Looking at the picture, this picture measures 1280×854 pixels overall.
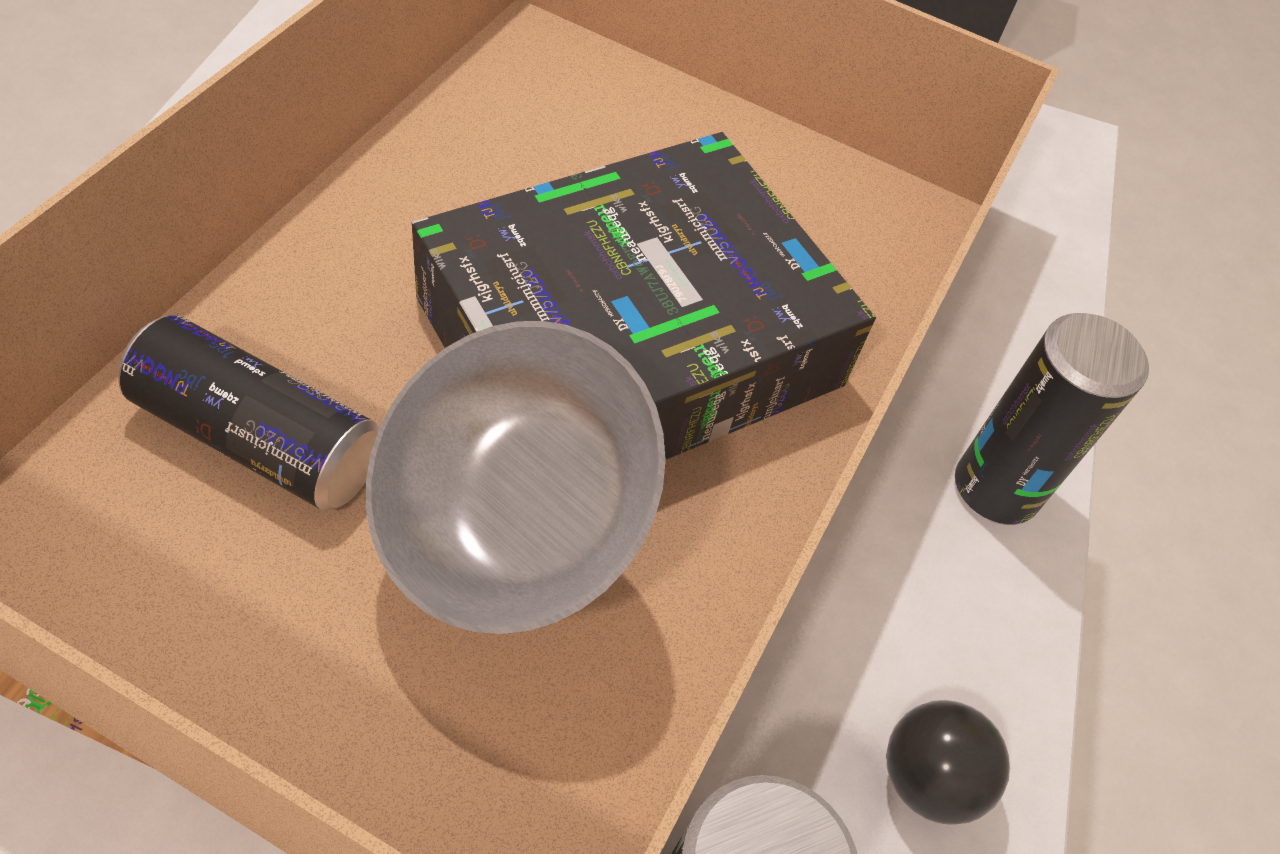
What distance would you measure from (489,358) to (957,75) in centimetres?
39.6

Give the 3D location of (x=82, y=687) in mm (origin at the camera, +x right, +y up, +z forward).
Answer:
(-221, -103, 437)

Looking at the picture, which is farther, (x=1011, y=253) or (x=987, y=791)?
(x=1011, y=253)

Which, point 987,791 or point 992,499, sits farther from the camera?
point 992,499

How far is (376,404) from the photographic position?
2.064 ft

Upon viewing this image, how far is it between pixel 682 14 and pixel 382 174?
0.819 ft

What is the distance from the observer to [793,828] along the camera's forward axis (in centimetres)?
40.4

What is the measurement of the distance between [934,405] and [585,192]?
0.251 m

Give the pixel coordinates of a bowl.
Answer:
(515,477)

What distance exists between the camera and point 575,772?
52.4 centimetres

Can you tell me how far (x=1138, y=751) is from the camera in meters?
1.233

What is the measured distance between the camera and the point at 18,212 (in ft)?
4.831

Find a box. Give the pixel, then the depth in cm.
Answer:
[657,283], 61.9 cm

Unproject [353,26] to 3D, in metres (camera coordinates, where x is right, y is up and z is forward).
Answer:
(-0.178, 0.248, 0.683)

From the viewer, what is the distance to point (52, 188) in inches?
59.20

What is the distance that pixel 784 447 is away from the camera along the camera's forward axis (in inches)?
25.50

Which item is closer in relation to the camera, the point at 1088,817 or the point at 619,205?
the point at 619,205

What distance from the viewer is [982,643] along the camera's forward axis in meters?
0.594

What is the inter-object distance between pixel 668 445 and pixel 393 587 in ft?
0.552
